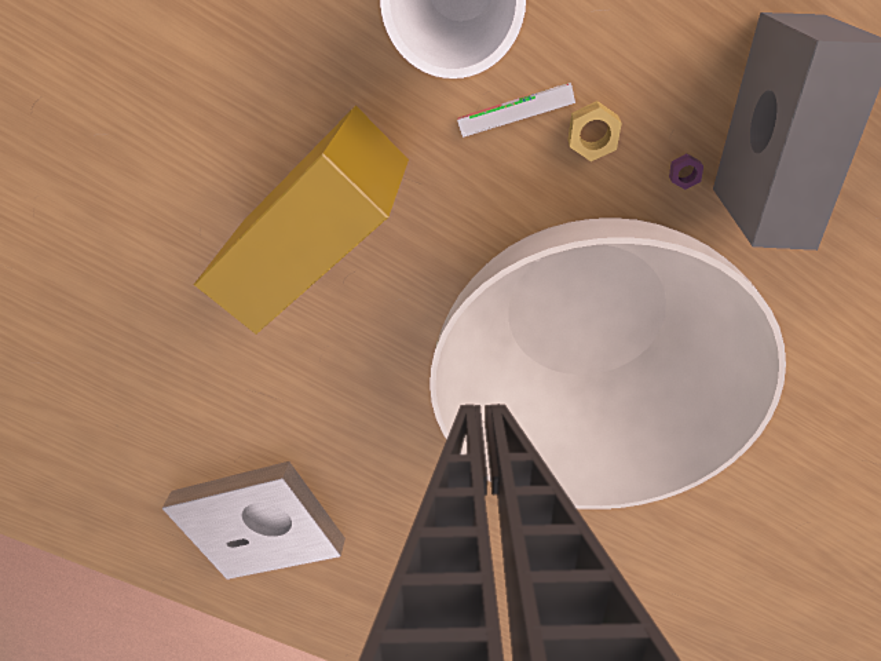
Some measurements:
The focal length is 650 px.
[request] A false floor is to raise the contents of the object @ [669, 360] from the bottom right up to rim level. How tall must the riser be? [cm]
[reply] 8.2 centimetres
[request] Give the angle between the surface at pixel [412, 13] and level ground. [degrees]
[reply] 80°
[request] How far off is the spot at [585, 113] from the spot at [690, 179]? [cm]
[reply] 7.5 centimetres
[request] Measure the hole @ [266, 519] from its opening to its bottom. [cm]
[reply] 0.8 centimetres
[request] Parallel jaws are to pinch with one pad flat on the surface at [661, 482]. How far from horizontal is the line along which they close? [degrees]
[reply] 4°
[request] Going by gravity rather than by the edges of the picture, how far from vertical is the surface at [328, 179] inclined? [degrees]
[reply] 90°
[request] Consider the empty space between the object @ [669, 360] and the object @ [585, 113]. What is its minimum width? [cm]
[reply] 3.3 centimetres
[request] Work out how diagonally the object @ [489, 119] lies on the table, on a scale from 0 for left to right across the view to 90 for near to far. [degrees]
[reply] 19°
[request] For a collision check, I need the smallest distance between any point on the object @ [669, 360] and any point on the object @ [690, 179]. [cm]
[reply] 3.0 centimetres
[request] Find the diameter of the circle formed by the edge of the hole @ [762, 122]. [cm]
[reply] 2.9 centimetres
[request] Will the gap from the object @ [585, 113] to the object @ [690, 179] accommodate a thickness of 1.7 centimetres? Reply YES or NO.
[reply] YES
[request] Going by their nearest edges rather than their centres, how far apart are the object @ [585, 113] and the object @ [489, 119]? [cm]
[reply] 0.5 centimetres
